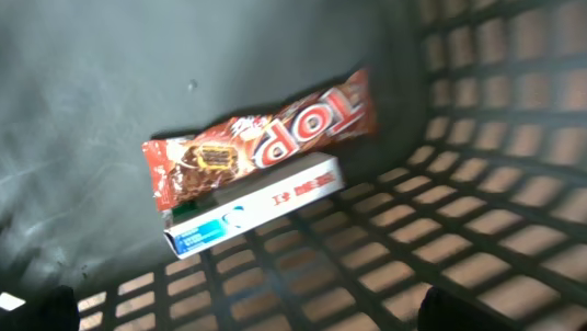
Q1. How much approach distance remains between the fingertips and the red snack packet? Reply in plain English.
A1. Looks like 177mm.

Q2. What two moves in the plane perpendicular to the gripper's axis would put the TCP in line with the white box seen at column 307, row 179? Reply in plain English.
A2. The gripper should go 41mm to the right and 35mm down.

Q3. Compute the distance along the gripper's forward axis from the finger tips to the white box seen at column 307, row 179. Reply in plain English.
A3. 150mm more.

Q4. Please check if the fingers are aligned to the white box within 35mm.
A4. no

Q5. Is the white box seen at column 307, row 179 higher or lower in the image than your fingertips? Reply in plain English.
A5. The white box seen at column 307, row 179 is higher in the image.

